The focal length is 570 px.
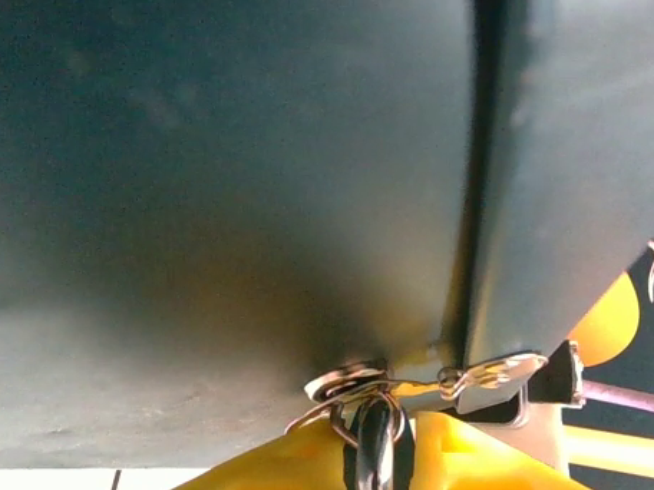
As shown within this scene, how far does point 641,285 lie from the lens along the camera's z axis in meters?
0.69

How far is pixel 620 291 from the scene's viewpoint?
0.69 metres

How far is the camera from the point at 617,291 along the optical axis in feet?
2.28

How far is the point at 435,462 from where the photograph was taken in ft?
0.24

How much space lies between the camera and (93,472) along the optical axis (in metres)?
0.18

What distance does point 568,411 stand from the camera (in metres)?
0.67

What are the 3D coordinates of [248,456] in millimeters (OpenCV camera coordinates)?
(-11, 29, 79)

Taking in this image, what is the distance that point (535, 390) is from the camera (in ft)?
0.66

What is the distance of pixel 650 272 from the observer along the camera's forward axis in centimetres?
69.1

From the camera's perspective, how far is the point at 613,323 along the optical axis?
684mm

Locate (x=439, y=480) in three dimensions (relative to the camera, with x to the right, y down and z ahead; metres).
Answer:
(0.014, 0.029, 0.070)

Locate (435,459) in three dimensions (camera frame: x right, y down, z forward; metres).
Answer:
(0.015, 0.029, 0.077)
